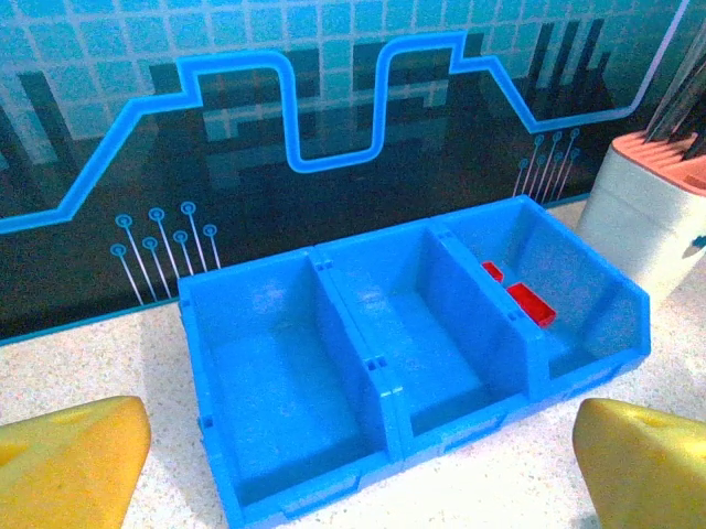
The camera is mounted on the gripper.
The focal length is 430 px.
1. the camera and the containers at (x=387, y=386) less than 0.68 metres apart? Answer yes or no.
yes
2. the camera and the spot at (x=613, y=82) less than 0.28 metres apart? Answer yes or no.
no
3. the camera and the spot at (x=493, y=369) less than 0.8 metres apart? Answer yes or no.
yes
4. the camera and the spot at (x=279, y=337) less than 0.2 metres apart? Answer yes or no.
no
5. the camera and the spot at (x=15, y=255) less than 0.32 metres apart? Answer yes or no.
no
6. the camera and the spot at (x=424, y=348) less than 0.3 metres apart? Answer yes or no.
no
